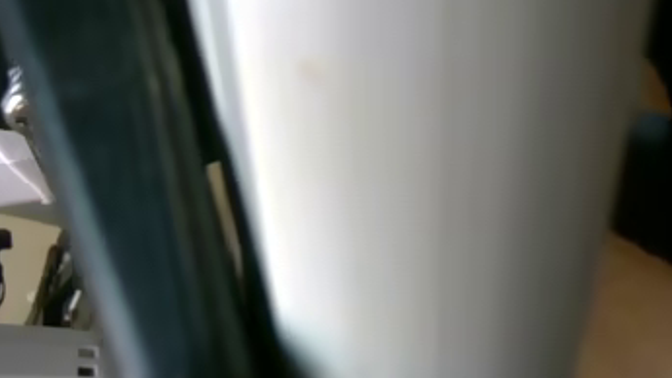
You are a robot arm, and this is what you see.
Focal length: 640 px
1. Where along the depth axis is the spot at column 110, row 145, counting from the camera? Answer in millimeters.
Depth: 59 millimeters.
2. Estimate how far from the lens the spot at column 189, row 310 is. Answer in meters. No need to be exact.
Depth: 0.06 meters.
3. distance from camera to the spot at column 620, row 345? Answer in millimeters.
I'd say 352 millimeters.
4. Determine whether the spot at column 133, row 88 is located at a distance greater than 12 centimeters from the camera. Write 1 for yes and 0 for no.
0
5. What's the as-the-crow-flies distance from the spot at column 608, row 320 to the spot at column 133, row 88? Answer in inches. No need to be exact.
About 14 inches.
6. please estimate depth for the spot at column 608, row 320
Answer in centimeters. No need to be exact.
The spot at column 608, row 320 sits about 36 centimeters away.
